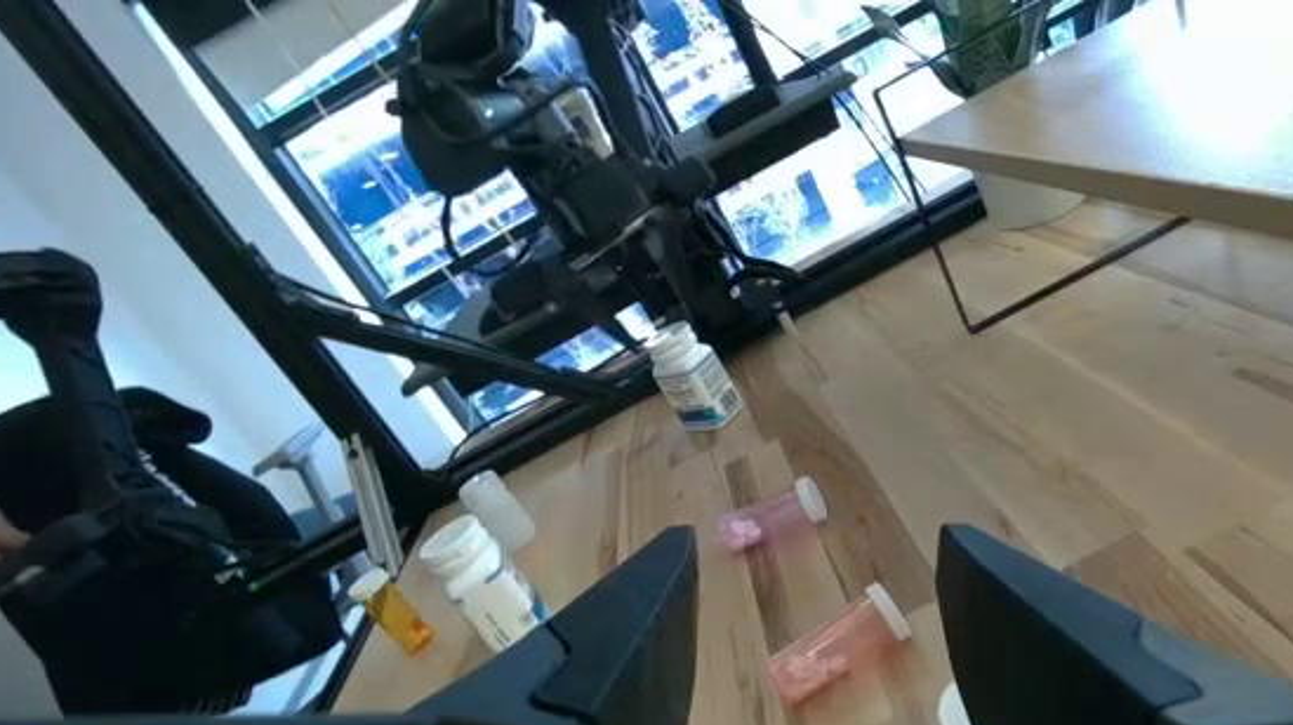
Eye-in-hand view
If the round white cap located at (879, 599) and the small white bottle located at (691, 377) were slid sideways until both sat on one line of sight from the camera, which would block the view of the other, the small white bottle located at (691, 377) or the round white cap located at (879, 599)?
the round white cap
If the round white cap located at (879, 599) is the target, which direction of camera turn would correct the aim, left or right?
right
